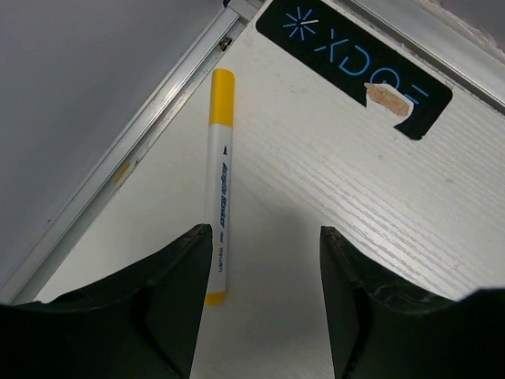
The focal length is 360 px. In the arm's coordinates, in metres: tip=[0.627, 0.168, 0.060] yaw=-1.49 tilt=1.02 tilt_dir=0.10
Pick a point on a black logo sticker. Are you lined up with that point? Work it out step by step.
Black logo sticker: at (298, 22)
Where the gripper would land if it went straight down: (269, 235)
Gap right in the picture ≈ 0.016 m
Gap up in the picture ≈ 0.119 m
Picture right, in the arm's axes = (cos(yaw), sin(yaw)) = (cos(-1.49), sin(-1.49)) = (0.081, -0.997)
Picture up, in the arm's axes = (-sin(yaw), cos(yaw)) = (0.997, 0.081)
Move = gap right × picture right + gap up × picture up = 0.016 × (0.081, -0.997) + 0.119 × (0.997, 0.081) = (0.120, -0.006) m
Target = tip + move = (0.627, 0.168) + (0.120, -0.006) = (0.747, 0.162) m
Length of the move = √(0.120² + (-0.006)²) = 0.120 m
Lined up (within 0.02 m)? 0.120 ≥ 0.02, so no
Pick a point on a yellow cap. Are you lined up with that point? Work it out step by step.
Yellow cap: at (222, 78)
Where the gripper would land if it went straight down: (269, 235)
Gap right in the picture ≈ -0.025 m
Gap up in the picture ≈ 0.083 m
Picture right, in the arm's axes = (cos(yaw), sin(yaw)) = (cos(-1.49), sin(-1.49)) = (0.081, -0.997)
Picture up, in the arm's axes = (-sin(yaw), cos(yaw)) = (0.997, 0.081)
Move = gap right × picture right + gap up × picture up = -0.025 × (0.081, -0.997) + 0.083 × (0.997, 0.081) = (0.081, 0.032) m
Target = tip + move = (0.627, 0.168) + (0.081, 0.032) = (0.708, 0.200) m
Length of the move = √(0.081² + 0.032²) = 0.087 m
Lined up (within 0.02 m)? 0.087 ≥ 0.02, so no
